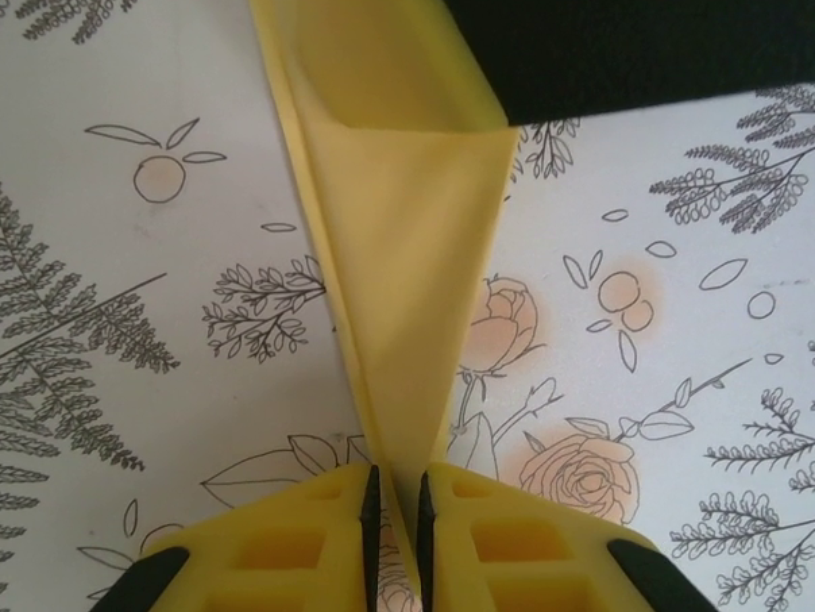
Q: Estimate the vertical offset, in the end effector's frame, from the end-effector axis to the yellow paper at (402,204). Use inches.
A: 1.8 inches up
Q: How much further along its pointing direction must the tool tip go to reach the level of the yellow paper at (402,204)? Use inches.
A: approx. 0.9 inches
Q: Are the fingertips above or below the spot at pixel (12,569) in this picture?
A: above
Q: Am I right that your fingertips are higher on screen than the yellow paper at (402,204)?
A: no
